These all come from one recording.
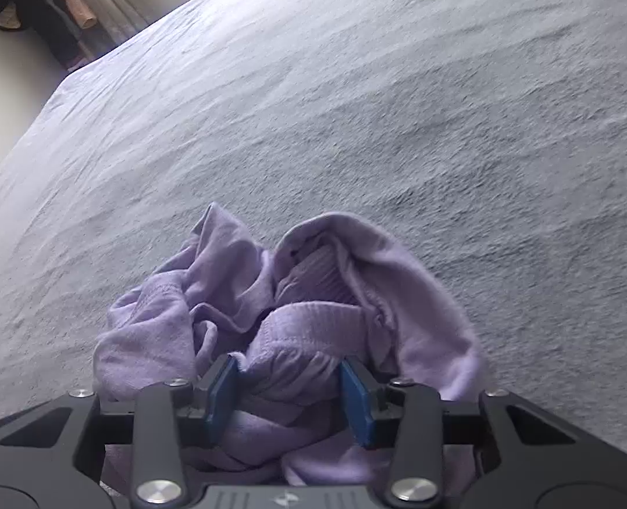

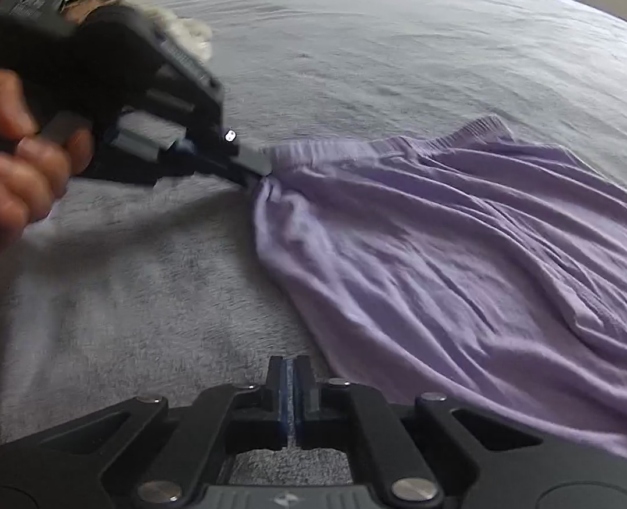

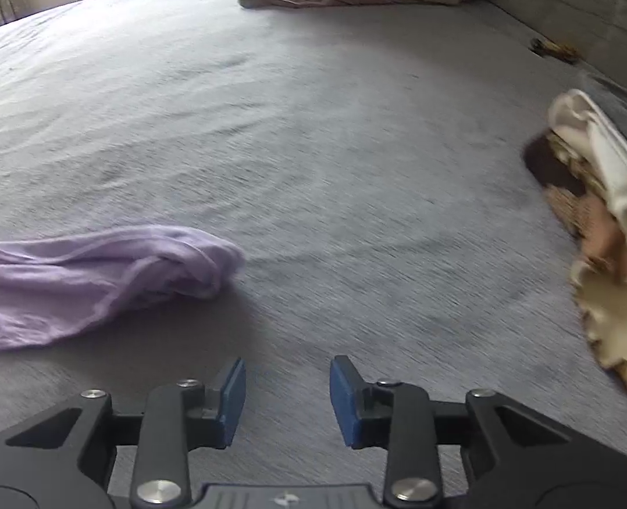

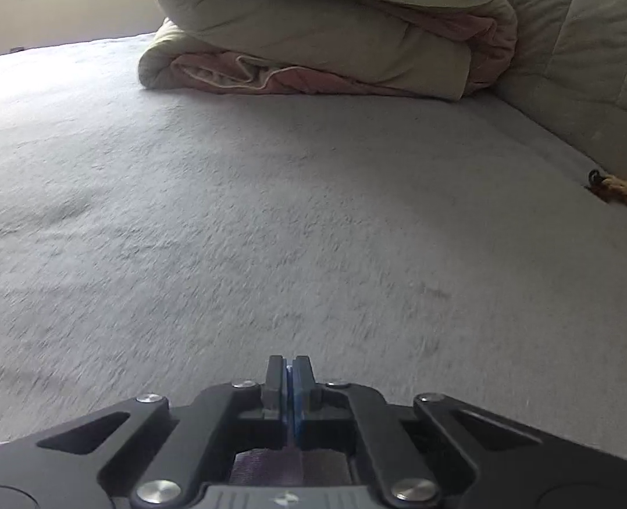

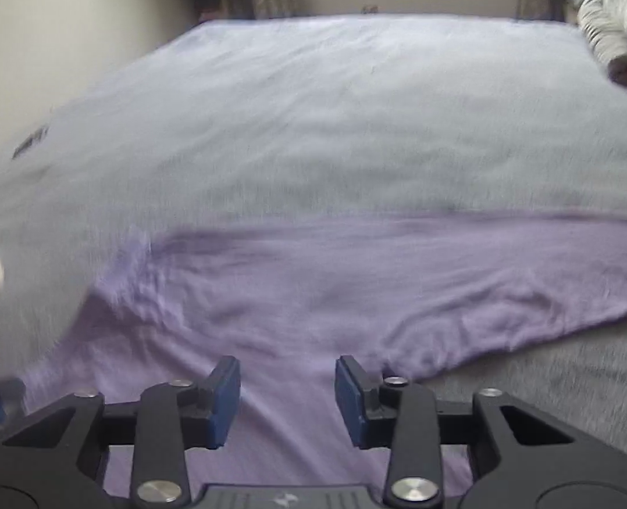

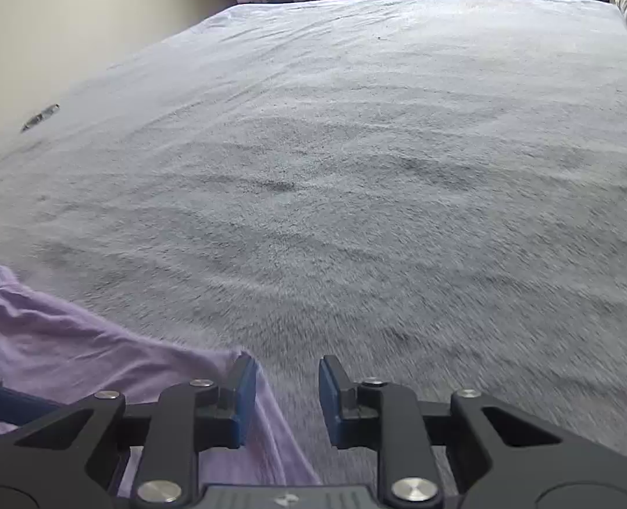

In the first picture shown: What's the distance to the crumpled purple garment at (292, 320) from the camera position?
Its depth is about 144 millimeters.

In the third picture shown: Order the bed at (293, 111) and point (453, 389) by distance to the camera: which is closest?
Point (453, 389) is in front.

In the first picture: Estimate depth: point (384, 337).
149 millimeters from the camera.

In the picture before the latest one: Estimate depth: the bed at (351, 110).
Approximately 660 millimeters.

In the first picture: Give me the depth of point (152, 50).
Close to 986 millimeters.

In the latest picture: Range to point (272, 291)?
Its depth is about 250 millimeters.

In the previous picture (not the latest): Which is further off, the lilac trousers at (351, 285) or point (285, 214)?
Point (285, 214), I'd say.

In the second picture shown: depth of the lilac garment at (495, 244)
It's about 243 millimeters away.

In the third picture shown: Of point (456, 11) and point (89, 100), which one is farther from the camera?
It's point (456, 11).

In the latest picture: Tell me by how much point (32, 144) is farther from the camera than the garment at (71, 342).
450 millimeters more distance.

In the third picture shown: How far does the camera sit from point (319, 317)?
The camera is 253 millimeters from point (319, 317).

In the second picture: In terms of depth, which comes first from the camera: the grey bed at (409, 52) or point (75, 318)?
Point (75, 318), I think.

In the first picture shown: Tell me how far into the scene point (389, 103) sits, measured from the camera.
Around 306 millimeters.

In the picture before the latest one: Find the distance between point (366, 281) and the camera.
Looks like 354 millimeters.

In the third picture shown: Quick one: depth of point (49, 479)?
Depth: 51 millimeters.

